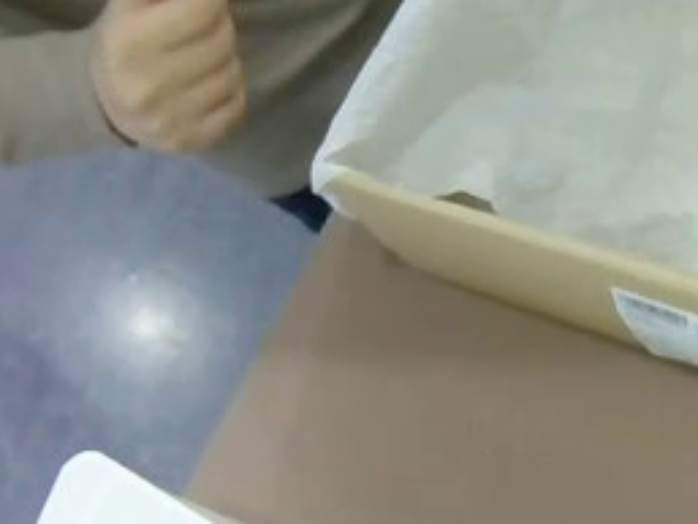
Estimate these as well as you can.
What is the distance between the camera and point (536, 414)? Report lengths in cm.
48.1 cm

Let me know the depth of point (256, 405). Report lengths in cm.
55.8 cm

Please tell me the depth of point (169, 115) as seen from the camera. Report lengths in cm.
49.0 cm

How far do you reckon point (202, 427) is from point (471, 28)? Report lengths in cm.
134.0 cm

Point (202, 427) — depth? Report lengths in cm.
172.1 cm

Estimate how far from the lens point (585, 47) is. Report lengths in cm.
55.1 cm

Quick one: depth of point (495, 47)? Report lengths in cm.
51.0 cm

